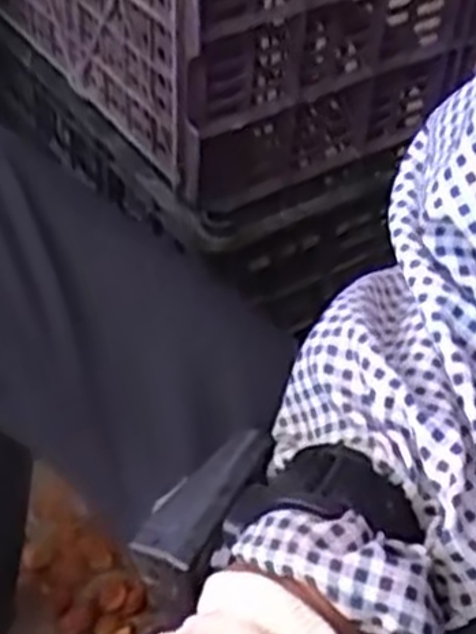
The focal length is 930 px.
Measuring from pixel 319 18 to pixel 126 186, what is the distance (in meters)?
0.221

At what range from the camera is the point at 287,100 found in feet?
2.360

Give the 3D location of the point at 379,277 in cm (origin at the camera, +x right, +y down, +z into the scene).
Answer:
(6.6, -1.9, 43.6)

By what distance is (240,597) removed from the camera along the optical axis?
30.6 cm

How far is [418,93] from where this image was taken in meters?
0.845

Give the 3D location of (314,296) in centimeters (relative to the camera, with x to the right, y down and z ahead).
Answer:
(6.6, -1.8, 80.6)

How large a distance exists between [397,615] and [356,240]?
540 millimetres

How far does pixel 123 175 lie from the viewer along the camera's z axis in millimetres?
784

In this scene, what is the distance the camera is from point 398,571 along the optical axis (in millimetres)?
293

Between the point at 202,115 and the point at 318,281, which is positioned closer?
the point at 202,115

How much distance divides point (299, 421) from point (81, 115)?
19.51 inches

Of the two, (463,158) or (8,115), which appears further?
(8,115)

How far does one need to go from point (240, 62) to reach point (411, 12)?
0.561ft

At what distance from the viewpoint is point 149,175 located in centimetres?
73.0

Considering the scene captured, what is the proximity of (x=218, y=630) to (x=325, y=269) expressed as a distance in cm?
53.5

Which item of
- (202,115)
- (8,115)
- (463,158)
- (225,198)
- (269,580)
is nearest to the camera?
(269,580)

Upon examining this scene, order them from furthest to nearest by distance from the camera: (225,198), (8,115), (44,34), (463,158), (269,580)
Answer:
(8,115)
(44,34)
(225,198)
(463,158)
(269,580)

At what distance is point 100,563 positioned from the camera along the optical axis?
2.664 ft

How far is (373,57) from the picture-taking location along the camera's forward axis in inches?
29.55

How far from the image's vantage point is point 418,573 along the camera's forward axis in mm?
296

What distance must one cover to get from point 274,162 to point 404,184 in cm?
35.4

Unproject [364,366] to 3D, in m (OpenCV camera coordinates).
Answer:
(0.047, 0.018, 0.351)
